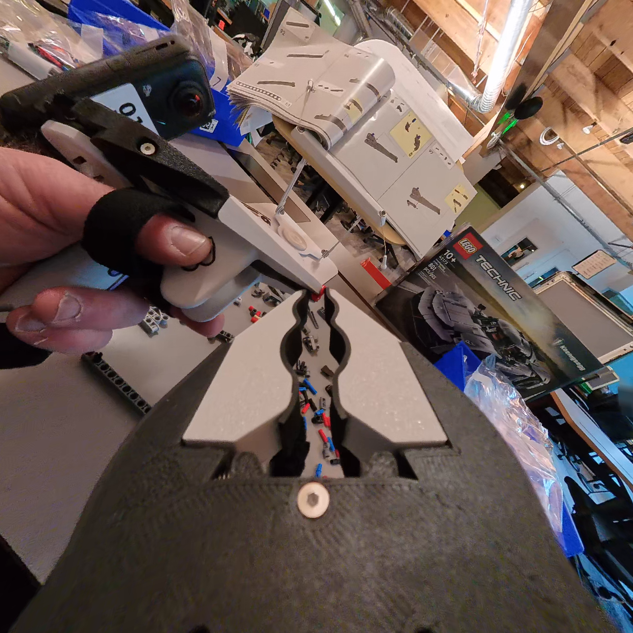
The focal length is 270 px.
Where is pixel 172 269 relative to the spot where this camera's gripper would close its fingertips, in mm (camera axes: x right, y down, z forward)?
(-71, -8, -22)

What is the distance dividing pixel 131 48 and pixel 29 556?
288mm

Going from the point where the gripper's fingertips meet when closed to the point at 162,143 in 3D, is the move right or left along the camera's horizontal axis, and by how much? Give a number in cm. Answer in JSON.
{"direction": "left", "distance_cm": 6.8}

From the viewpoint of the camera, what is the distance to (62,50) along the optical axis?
1.271ft

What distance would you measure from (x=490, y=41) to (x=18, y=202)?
717.8 cm

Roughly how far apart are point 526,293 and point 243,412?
63.7cm

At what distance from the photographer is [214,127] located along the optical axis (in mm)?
608

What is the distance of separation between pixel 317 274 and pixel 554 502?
1.676 ft

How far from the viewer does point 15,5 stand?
0.382 metres

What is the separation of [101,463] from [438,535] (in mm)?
224

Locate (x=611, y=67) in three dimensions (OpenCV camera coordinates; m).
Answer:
(3.820, -3.227, 3.436)

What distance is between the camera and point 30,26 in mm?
378

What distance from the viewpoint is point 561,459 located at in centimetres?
321.4

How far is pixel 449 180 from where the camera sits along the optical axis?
50.2 centimetres

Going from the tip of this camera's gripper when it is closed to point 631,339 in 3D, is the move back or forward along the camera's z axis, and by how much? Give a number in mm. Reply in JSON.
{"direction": "forward", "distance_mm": 495}

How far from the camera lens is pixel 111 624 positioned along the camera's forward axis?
0.120 ft

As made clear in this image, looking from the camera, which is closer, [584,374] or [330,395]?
[330,395]

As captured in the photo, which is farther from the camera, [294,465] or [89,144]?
[294,465]

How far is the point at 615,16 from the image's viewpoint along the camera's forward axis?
9.229 ft

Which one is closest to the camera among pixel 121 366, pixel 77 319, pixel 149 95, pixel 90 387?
pixel 77 319

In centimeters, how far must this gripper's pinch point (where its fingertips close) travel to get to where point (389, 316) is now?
53.8

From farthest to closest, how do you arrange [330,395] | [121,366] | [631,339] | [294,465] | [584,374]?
1. [631,339]
2. [584,374]
3. [330,395]
4. [294,465]
5. [121,366]

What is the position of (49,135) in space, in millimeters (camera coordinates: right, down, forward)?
(-125, -85, 125)

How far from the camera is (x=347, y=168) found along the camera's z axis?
448mm

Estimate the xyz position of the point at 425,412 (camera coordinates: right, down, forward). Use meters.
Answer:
(0.029, 0.025, 0.070)

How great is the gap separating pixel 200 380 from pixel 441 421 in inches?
2.67

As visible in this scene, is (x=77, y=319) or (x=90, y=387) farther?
(x=90, y=387)
